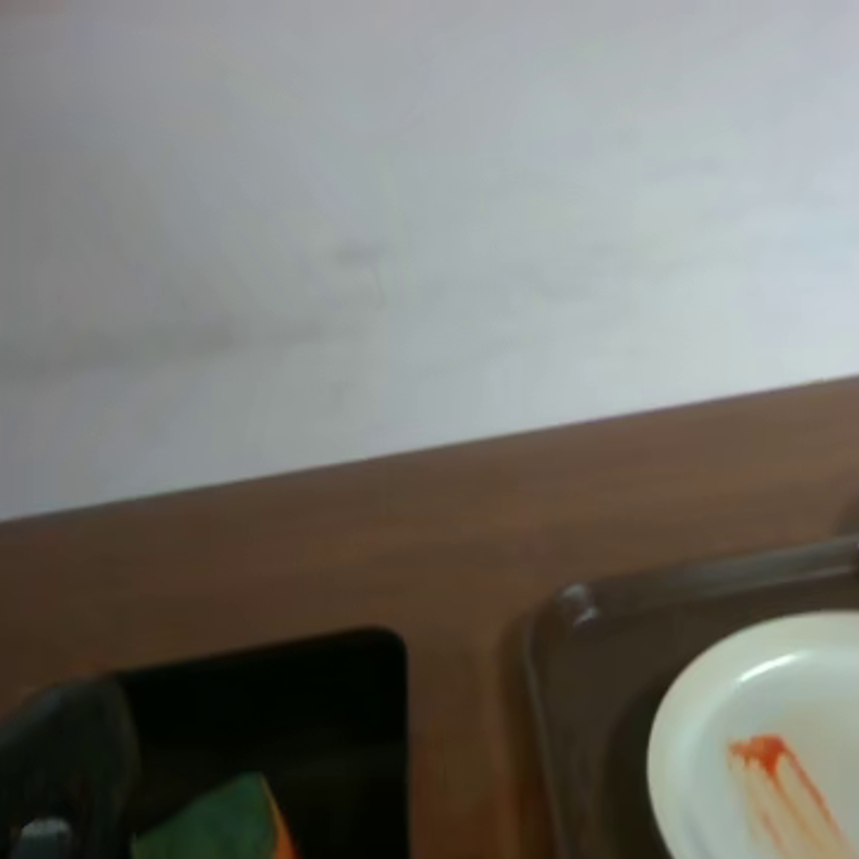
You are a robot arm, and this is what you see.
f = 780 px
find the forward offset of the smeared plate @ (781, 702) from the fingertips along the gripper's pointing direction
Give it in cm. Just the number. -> 19.8
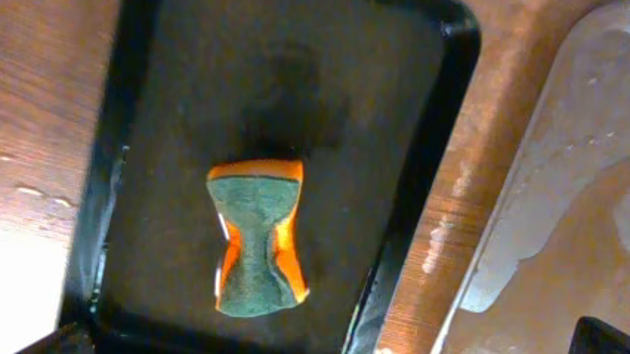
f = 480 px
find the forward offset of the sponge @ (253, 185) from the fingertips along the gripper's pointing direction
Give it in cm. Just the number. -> 17.3
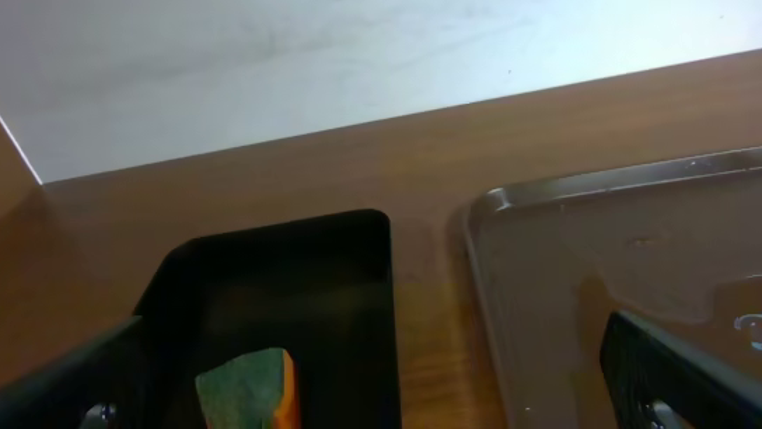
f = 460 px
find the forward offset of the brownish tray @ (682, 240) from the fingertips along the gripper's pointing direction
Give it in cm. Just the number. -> 20.5
